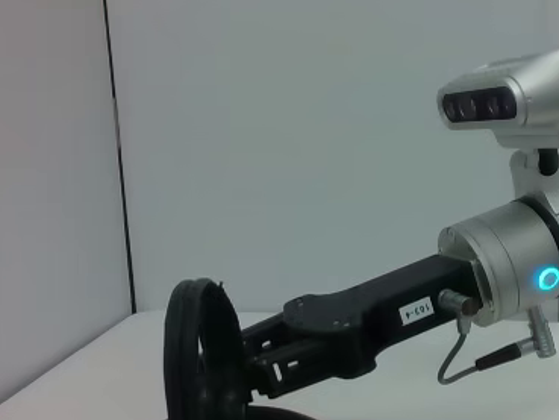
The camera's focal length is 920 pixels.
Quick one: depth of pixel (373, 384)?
26.7 inches
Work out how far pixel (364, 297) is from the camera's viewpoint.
18.5 inches
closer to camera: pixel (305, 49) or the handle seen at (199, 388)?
the handle seen at (199, 388)
